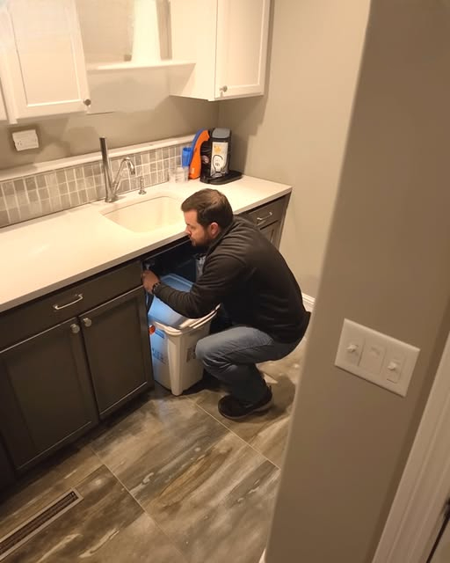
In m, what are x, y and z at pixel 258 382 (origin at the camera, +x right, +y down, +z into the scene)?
(0.17, 0.50, 2.11)

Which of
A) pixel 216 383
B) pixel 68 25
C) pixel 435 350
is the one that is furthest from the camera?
pixel 216 383

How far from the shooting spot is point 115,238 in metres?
1.83

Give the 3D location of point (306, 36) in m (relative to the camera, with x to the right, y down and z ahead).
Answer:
(0.43, -1.31, 2.26)

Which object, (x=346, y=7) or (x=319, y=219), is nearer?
(x=346, y=7)

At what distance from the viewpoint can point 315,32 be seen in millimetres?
2221

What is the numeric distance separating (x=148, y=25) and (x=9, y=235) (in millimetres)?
1254

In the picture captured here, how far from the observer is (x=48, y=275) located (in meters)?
1.54

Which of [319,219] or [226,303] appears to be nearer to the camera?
[226,303]

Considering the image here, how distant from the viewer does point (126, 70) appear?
2.03 metres

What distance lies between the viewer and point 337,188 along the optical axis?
2.54 ft

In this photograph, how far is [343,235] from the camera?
2.61ft

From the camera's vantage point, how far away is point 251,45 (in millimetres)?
2262

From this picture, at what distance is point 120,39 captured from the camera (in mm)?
2053

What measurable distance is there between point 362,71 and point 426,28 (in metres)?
0.10

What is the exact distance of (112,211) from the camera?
2.20m

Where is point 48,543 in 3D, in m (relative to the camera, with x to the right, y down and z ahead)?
(-0.67, 1.00, 1.62)

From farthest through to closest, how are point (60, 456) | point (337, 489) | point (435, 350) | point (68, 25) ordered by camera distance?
point (60, 456) > point (68, 25) > point (337, 489) > point (435, 350)

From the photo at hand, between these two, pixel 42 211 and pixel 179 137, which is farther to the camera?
pixel 179 137

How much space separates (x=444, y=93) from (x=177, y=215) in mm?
1891

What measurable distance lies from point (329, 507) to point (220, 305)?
3.98 feet

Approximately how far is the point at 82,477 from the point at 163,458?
358 millimetres

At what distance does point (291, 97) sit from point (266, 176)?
491 mm
